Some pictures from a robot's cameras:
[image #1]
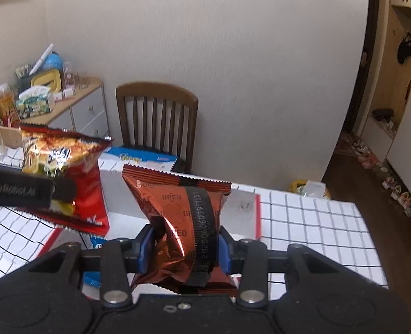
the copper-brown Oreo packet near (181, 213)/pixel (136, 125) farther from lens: pixel (136, 125)
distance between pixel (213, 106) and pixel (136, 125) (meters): 0.42
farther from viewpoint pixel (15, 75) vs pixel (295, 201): pixel (15, 75)
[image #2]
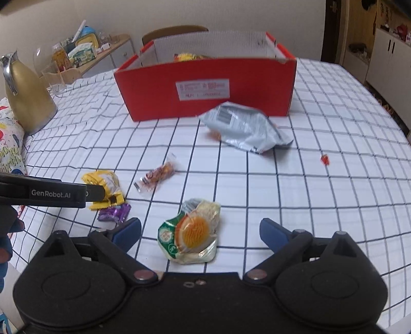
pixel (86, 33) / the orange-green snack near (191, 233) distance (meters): 1.33
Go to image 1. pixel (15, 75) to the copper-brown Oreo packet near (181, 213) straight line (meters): 1.12
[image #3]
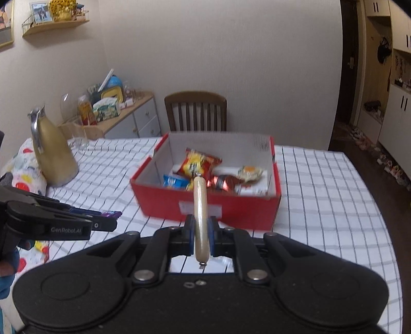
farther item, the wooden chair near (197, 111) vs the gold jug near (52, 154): wooden chair
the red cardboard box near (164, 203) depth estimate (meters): 0.36
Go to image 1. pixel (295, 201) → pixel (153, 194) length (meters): 0.45
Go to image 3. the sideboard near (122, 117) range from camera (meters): 0.94
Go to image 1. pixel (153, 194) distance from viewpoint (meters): 0.13
